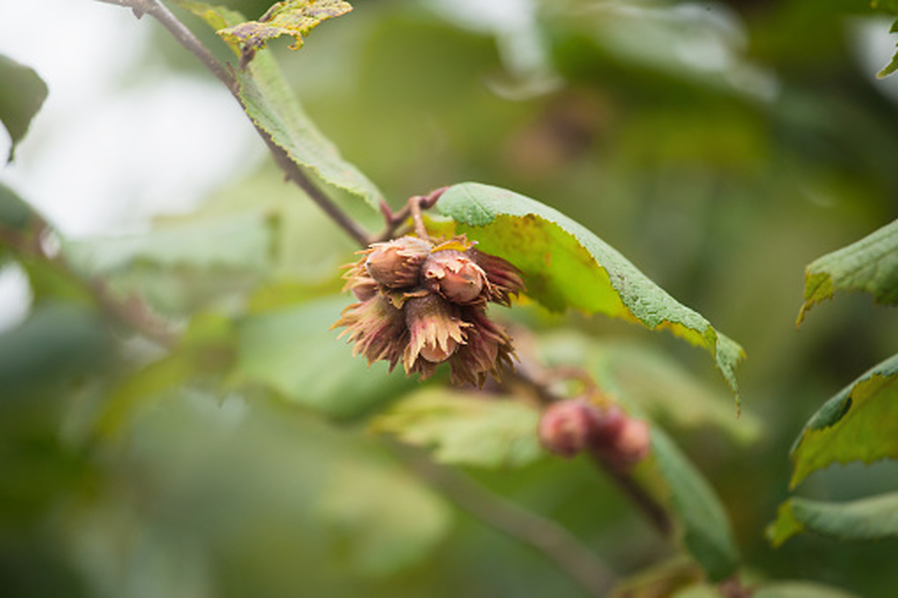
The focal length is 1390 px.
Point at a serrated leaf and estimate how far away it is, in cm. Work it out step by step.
Pixel: (577, 269)
Opposite edges: (447, 191), (740, 360)
Size in pixels = √((740 - 447)² + (360 - 191)²) = 338 px
True size ≈ 10.1 cm
Distance from the camera = focal length × true size / size in pixels = 1390 × 10.1 / 338 = 41.5 cm
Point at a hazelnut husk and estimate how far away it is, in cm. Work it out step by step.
Pixel: (431, 307)
Opposite edges: (346, 286), (510, 339)
Size in pixels = √((510 - 346)² + (339 - 286)²) = 172 px
True size ≈ 4.9 cm
Distance from the camera = focal length × true size / size in pixels = 1390 × 4.9 / 172 = 39.6 cm
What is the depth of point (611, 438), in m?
0.519
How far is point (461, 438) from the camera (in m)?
0.553
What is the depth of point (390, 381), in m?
0.550
